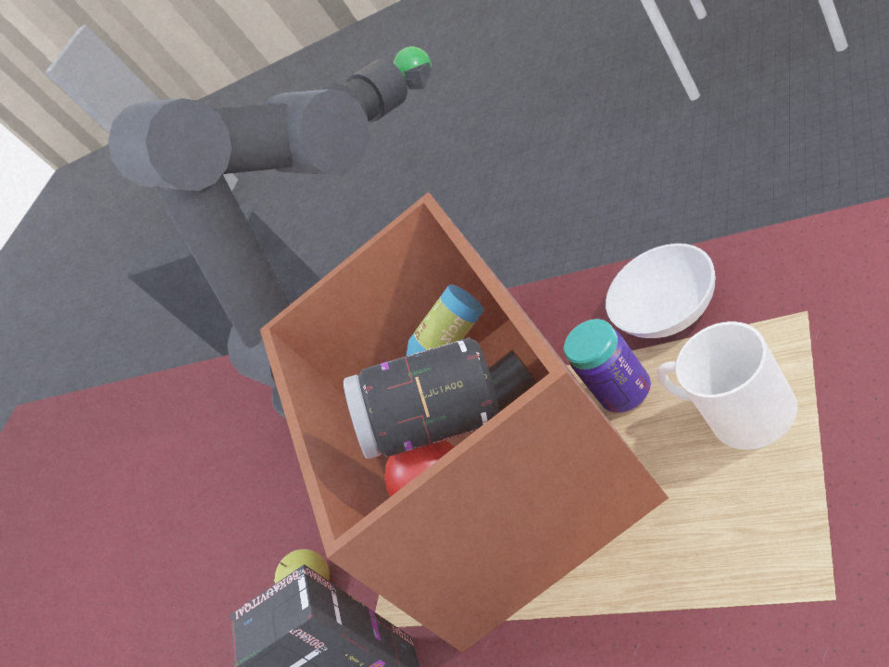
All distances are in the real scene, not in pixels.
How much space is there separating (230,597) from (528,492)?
52.9cm

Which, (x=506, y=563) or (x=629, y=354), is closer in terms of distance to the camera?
(x=506, y=563)

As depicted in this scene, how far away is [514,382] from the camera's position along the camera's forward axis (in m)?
1.035

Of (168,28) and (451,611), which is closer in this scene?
(451,611)

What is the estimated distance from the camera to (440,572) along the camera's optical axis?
81.9 centimetres

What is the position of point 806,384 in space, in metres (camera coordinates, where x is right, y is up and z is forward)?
(0.352, -0.050, 0.861)

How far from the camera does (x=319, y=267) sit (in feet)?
9.895

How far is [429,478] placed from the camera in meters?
0.752

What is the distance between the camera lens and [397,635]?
0.914m

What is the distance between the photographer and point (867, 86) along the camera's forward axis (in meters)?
2.090

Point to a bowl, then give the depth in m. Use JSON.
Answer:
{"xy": [661, 291], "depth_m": 1.038}

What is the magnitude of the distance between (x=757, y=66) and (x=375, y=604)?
193.1 cm

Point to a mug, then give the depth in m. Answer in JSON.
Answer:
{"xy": [726, 370], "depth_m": 0.889}

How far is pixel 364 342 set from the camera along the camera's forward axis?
110.7cm

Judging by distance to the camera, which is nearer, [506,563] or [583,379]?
[506,563]

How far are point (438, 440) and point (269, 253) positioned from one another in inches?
56.29

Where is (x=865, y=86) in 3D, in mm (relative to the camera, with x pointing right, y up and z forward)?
(995, 583, 2094)

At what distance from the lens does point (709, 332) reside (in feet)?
2.792

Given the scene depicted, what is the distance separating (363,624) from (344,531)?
119mm
